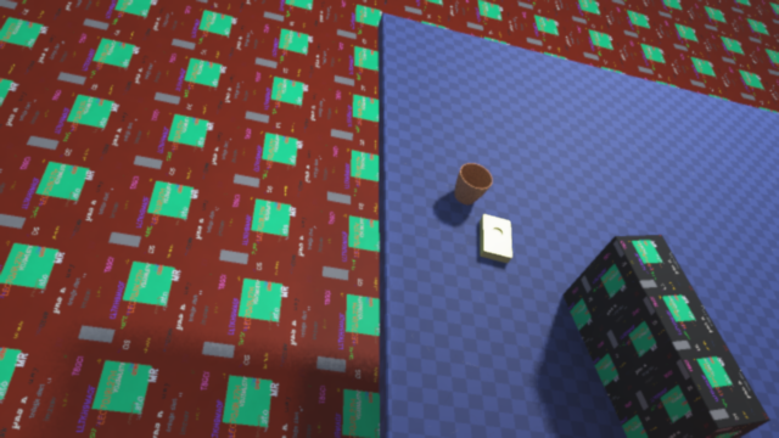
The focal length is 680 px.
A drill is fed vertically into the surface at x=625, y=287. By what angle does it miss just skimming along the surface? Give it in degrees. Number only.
0
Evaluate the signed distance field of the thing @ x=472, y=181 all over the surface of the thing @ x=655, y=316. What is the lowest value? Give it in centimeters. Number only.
16.9
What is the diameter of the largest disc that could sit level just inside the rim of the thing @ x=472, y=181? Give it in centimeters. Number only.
4.5
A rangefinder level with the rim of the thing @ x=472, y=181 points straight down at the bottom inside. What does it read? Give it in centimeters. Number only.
3.8
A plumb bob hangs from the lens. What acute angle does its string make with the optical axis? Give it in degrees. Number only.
43
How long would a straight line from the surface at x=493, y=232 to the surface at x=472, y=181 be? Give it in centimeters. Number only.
8.8
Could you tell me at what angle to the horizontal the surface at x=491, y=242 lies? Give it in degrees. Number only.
1
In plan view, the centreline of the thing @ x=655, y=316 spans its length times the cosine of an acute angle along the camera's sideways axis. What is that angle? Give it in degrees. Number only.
75
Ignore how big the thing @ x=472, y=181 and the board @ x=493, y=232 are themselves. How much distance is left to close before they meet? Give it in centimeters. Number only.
2.4
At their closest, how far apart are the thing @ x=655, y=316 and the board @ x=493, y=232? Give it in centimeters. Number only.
8.3
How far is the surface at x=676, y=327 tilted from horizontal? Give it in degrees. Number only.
0
